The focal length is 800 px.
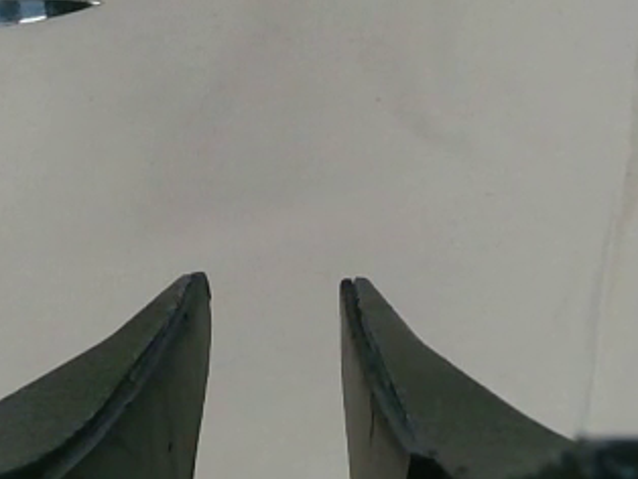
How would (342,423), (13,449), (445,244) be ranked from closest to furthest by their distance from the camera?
(13,449) < (445,244) < (342,423)

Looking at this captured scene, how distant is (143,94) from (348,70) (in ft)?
0.241

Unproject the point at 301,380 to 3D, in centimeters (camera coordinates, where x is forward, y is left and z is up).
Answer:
(34.9, 0.8, -6.0)

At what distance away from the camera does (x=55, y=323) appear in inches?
12.01

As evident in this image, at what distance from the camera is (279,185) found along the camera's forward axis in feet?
0.988

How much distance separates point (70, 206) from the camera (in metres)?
0.284

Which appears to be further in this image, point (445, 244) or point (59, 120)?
point (445, 244)

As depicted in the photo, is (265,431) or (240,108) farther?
(265,431)

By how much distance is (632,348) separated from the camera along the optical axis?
0.391 meters

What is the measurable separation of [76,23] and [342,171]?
110 mm

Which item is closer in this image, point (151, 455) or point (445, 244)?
point (151, 455)

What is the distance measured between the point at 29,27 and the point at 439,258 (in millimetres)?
183

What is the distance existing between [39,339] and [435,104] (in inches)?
6.93

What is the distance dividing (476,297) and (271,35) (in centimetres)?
15.0

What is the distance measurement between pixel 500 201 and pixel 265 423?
0.458 ft

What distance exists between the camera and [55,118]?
26.8 cm

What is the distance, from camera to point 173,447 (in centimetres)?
10.8

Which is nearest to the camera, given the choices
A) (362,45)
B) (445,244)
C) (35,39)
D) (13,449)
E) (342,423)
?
(13,449)

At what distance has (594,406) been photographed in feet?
1.324

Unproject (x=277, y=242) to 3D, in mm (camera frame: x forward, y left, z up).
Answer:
(313, 16, -1)

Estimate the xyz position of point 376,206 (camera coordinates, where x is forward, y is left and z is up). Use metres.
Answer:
(0.316, -0.023, 0.014)

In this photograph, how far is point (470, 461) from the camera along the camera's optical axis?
6.9 centimetres

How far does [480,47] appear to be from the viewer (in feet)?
0.968
